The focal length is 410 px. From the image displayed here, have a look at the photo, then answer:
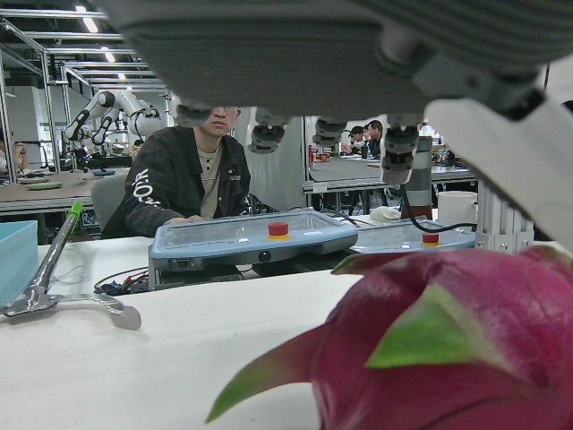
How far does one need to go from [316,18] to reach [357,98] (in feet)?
0.081

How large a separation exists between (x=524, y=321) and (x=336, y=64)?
104 millimetres

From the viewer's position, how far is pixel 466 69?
72 mm

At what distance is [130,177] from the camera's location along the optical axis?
132.2 cm

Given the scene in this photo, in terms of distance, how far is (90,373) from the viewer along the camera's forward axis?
0.285 metres

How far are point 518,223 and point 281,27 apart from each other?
520 mm

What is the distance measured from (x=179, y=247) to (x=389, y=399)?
468mm

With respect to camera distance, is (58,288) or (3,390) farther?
(58,288)

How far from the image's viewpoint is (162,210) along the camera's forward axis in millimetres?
1118

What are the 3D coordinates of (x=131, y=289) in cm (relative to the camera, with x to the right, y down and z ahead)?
(-24.0, 11.7, 63.5)

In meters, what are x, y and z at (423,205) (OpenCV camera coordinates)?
(0.334, -0.019, 1.024)

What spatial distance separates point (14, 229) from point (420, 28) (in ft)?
2.892

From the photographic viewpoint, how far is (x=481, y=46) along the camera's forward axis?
0.065m

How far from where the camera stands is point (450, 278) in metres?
0.146

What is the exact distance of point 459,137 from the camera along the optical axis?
87mm

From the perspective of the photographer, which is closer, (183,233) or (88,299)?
(88,299)

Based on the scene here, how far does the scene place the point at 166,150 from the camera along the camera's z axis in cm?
136.6

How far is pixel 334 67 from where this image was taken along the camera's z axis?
0.082 meters

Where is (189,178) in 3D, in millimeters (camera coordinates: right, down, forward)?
(-340, -119, 1427)

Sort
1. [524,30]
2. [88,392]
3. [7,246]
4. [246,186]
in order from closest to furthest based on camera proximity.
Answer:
[524,30], [88,392], [7,246], [246,186]

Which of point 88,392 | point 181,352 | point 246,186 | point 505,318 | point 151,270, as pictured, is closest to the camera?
point 505,318

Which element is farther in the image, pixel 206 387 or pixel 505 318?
pixel 206 387

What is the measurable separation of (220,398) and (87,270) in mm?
756
